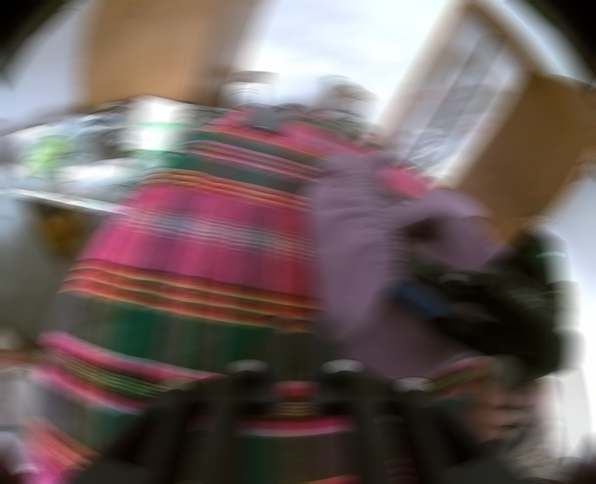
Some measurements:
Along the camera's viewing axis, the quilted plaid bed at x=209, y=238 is 18.6 cm out.
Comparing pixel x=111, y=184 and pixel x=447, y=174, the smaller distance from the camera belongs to pixel x=111, y=184.
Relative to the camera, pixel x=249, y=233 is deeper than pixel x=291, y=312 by 3.0 cm.
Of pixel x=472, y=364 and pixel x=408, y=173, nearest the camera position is pixel x=472, y=364.
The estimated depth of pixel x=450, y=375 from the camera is 18.5 cm.
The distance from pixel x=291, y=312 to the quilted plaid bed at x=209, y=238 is 9.3 cm.
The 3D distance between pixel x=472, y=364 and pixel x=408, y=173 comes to 46.0 cm.
